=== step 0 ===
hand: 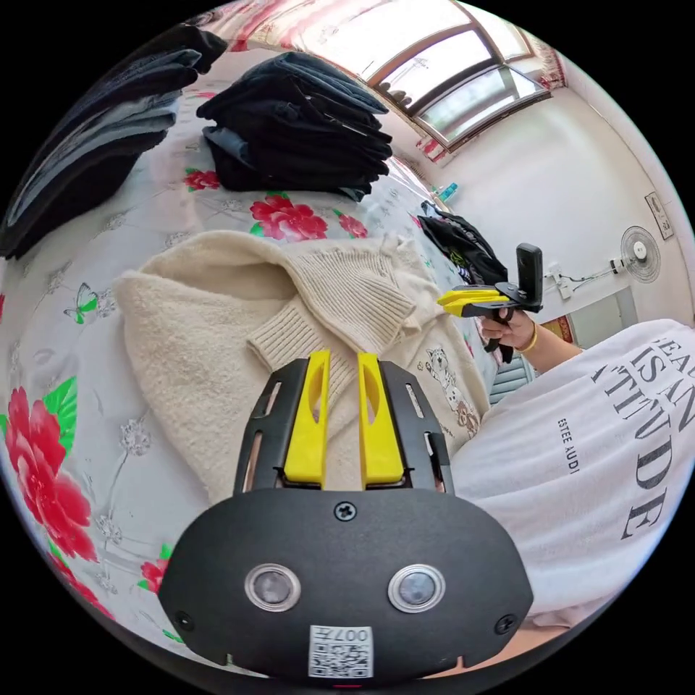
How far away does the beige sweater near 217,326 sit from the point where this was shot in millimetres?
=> 183 mm
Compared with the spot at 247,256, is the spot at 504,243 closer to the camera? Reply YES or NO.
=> NO
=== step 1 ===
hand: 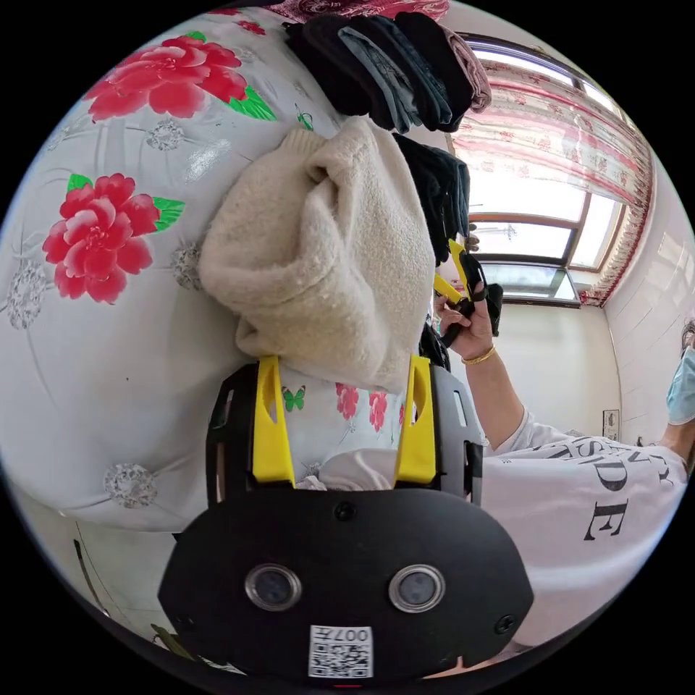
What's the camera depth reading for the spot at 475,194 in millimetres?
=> 1578 mm
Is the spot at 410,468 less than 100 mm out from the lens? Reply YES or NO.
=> YES
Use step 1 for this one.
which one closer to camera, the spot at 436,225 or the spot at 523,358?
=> the spot at 436,225
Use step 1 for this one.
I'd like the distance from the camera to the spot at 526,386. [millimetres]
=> 1933 mm
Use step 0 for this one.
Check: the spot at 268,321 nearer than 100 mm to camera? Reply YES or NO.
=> NO
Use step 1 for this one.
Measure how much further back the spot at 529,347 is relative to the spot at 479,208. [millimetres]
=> 302 mm
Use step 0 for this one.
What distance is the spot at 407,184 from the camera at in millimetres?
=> 1105 mm
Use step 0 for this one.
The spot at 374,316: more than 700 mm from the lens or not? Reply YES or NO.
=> NO
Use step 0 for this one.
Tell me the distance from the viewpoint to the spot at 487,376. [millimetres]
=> 672 mm
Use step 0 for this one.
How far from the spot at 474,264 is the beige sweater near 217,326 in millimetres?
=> 1104 mm
